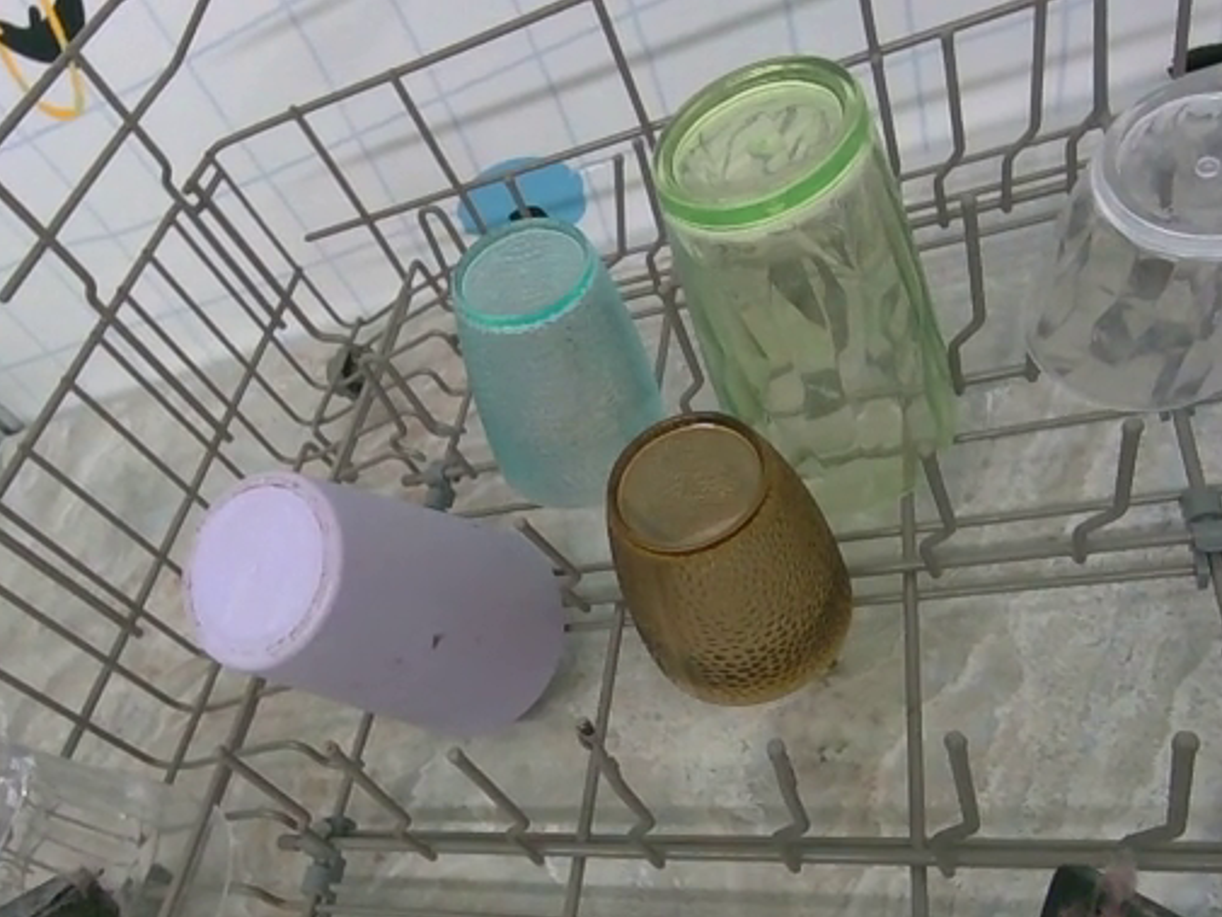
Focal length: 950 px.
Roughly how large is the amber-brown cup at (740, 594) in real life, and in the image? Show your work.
Real size ≈ 9.4 cm
Endpoints: (656, 425), (789, 691)
Size in the image = √((789 - 656)² + (691 - 425)²) = 297 px
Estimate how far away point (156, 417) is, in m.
0.730
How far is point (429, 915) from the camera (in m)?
0.366
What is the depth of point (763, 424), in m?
0.316
